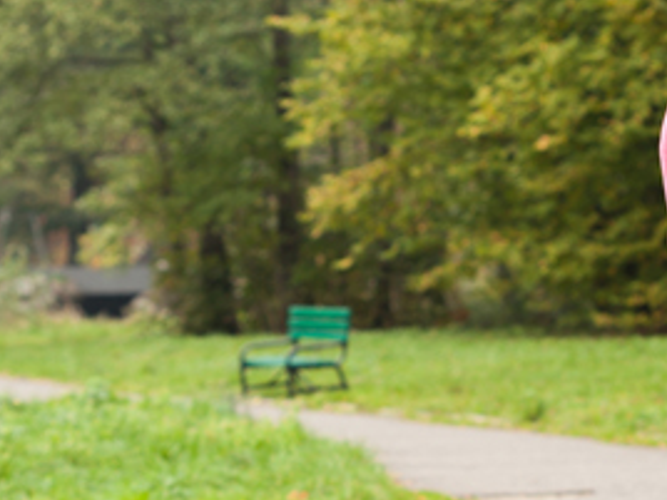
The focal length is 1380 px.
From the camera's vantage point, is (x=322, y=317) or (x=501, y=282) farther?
(x=501, y=282)

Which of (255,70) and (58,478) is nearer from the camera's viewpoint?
(58,478)

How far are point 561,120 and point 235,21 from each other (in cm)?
862

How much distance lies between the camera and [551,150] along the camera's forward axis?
1950 cm

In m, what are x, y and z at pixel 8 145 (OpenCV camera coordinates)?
(-5.51, -1.80, 24.39)

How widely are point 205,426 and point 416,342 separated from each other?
11.4 m

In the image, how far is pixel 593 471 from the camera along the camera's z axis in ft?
28.1

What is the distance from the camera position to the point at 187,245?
26364 millimetres

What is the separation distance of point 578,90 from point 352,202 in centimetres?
451

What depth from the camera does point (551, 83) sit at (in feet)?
61.2

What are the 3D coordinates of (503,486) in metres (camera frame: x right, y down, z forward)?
(1.01, 1.40, 8.14)

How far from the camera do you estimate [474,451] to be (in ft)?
32.3

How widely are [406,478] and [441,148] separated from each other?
13256 mm

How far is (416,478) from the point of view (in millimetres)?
8515

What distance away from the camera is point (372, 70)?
826 inches

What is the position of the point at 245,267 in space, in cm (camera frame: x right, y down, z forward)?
(-163, 32, 2628)

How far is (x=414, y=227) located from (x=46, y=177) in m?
26.6

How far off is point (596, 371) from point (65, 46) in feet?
40.7

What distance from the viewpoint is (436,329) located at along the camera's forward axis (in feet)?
75.8

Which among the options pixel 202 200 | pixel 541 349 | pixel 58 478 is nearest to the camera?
pixel 58 478

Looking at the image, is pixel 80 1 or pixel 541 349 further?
pixel 80 1

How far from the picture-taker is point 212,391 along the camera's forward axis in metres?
14.8

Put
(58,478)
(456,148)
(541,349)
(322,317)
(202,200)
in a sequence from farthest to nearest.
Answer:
1. (202,200)
2. (456,148)
3. (541,349)
4. (322,317)
5. (58,478)
